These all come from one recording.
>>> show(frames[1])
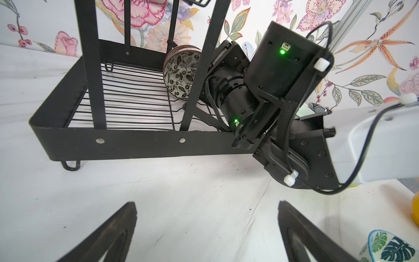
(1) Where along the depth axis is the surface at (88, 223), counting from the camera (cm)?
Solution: 15.8
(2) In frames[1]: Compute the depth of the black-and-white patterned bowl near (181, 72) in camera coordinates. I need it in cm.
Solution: 31.8
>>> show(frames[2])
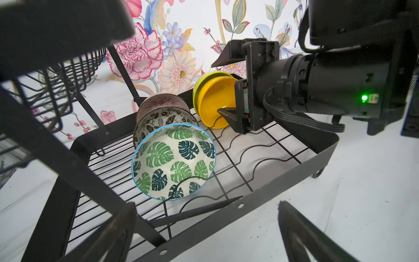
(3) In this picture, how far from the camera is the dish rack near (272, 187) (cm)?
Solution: 17.8
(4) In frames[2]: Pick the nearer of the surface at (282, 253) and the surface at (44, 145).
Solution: surface at (44, 145)
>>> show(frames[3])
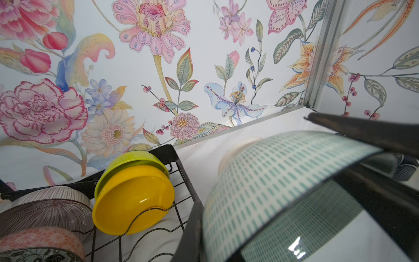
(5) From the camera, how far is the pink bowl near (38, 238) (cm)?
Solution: 15.6
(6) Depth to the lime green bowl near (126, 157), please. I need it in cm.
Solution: 23.2
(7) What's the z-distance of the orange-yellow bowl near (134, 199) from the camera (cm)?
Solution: 25.1
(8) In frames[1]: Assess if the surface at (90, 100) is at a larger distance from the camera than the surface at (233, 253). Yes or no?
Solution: No.
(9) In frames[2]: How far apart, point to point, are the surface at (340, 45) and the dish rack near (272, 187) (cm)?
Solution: 14.3
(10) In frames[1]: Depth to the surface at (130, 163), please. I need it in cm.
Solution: 21.9
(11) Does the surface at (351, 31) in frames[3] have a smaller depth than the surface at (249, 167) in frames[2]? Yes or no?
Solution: No.
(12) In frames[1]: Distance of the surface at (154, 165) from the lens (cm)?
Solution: 22.9
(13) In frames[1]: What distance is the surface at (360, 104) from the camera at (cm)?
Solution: 55.8
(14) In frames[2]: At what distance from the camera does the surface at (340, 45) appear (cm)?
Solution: 10.0
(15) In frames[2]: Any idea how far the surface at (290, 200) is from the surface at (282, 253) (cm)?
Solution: 6.5
